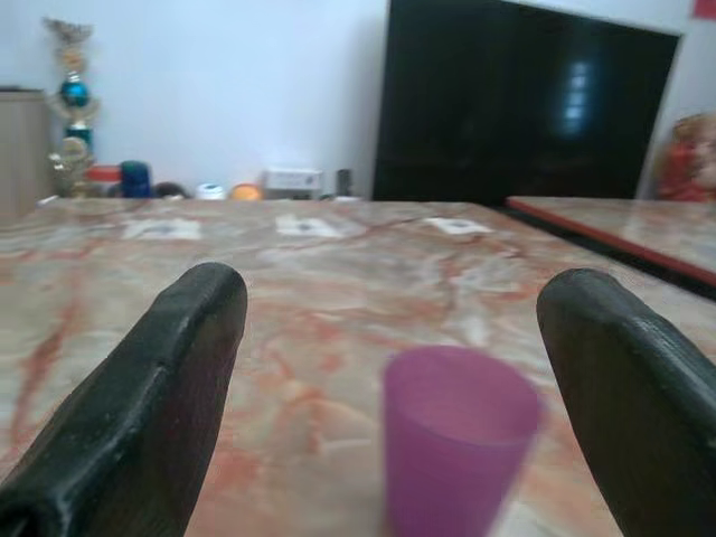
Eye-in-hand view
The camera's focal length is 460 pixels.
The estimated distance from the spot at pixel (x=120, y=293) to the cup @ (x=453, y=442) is 39 centimetres.
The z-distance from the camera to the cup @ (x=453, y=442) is 17 centimetres.
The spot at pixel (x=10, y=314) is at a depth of 39 centimetres.
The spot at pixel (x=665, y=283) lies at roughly 64 centimetres from the camera.
